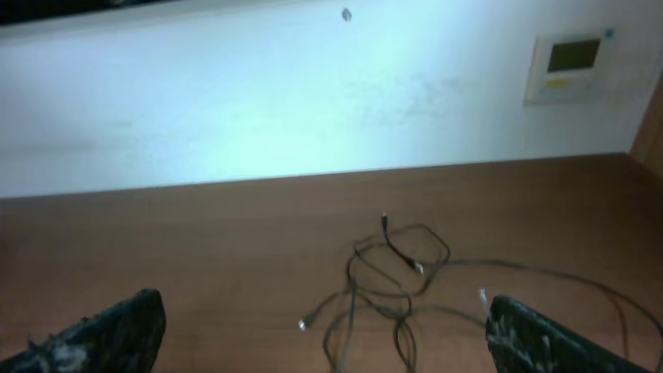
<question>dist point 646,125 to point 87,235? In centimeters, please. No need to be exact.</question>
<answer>119 centimeters</answer>
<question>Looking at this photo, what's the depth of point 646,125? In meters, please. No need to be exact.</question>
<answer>0.68 meters</answer>
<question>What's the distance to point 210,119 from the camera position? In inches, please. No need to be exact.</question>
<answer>29 inches</answer>
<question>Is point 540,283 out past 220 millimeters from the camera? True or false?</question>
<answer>True</answer>
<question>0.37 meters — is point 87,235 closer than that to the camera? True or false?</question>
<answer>False</answer>
